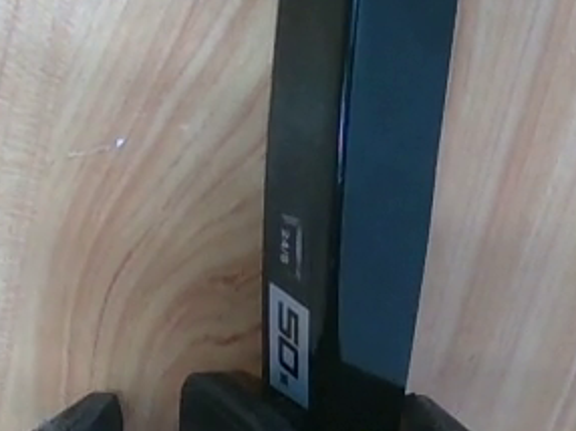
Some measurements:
point (x=560, y=236) distance to camera ... 0.16 m
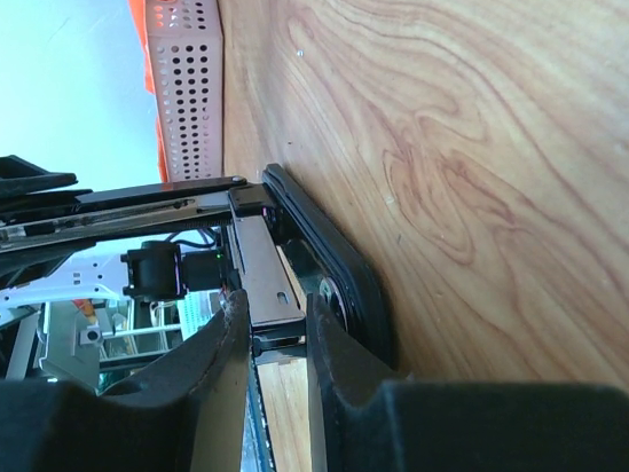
point (x=596, y=219) distance to camera ... 0.06 m
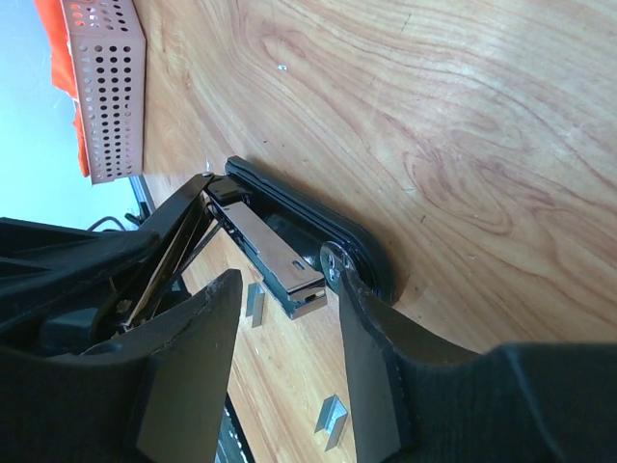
point (x=88, y=167) distance to camera ... 0.60 m
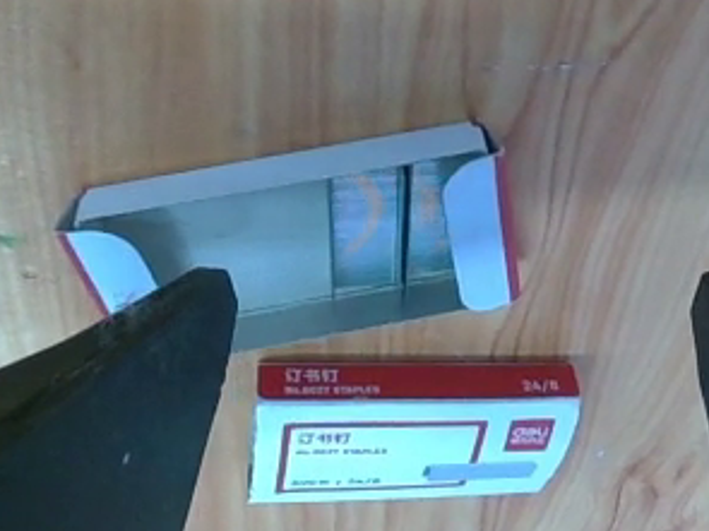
point (x=56, y=330) distance to camera ... 0.19 m
